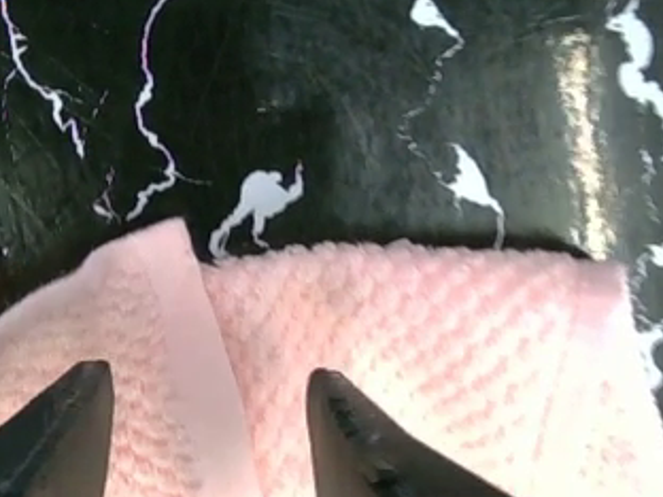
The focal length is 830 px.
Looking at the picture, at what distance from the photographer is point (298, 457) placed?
164 millimetres

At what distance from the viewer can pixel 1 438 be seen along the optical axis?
100 mm

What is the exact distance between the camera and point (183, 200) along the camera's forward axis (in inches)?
6.35

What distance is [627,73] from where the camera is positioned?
6.77 inches

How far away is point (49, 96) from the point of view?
152 mm

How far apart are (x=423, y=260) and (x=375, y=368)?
0.023m

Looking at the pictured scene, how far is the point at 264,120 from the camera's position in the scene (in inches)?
6.33

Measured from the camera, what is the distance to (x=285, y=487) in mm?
165

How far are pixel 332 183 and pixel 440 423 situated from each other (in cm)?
5.2

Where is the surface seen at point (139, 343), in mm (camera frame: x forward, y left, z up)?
(153, 36, -18)

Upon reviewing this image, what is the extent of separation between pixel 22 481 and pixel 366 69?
10.5 cm

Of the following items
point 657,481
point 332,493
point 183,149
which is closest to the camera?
point 332,493

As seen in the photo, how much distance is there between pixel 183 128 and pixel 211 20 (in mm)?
21

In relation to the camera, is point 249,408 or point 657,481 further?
point 657,481

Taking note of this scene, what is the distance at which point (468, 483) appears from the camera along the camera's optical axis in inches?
3.76

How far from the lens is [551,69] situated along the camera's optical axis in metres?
0.169

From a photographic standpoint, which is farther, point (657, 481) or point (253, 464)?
point (657, 481)

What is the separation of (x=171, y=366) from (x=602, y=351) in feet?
0.282

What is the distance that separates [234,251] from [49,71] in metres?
0.050

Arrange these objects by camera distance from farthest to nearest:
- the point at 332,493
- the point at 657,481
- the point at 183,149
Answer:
the point at 657,481
the point at 183,149
the point at 332,493

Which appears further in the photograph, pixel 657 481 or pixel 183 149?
pixel 657 481

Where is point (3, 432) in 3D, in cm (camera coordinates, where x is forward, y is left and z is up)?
(10.2, 4.3, -2.4)

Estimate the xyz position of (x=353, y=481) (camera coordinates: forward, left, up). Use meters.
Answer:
(0.112, -0.003, -0.031)
